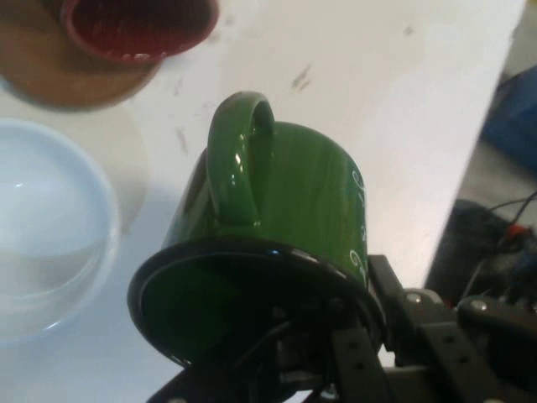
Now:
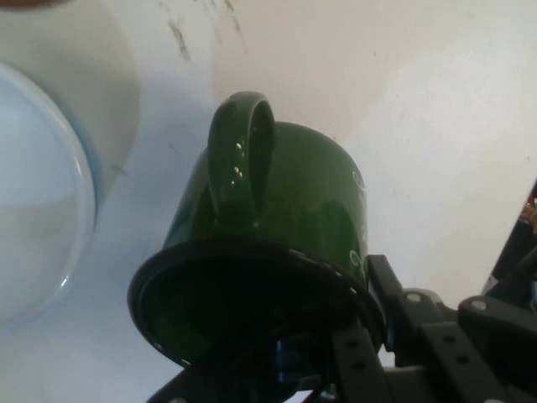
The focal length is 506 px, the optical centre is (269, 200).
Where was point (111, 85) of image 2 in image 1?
[127, 169]
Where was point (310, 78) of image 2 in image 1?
hidden
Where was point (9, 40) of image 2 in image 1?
[54, 134]
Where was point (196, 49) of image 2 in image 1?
[193, 147]
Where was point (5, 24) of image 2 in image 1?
[52, 122]
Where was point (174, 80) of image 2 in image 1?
[175, 167]
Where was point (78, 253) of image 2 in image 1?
[99, 277]
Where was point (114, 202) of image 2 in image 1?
[117, 258]
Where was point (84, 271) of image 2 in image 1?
[83, 317]
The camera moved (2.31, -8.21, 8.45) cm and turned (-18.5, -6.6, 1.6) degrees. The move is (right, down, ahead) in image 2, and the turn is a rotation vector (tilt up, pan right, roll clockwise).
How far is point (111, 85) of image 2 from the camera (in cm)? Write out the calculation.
Same point in image 1: (127, 169)
Lens distortion: small
Corrected for the turn = (127, 169) rotated by (18.5, 6.6, -1.6) degrees = (177, 2)
Disparity in y = 2 - 85 = -83 px
Pixels from centre = 2 - 200 = -198 px
Depth = (focal length · move down - pixels from centre · move ahead) / disparity = (506 · (-8.21) - (-198) · 8.45) / (-83) = (-4154.26 - (-1673.1)) / (-83) = -2481.16 / (-83) = 29.9 cm
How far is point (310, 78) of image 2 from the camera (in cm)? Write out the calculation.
Same point in image 1: hidden, so can't triangulate
Estimated depth ≈ 29.1 cm
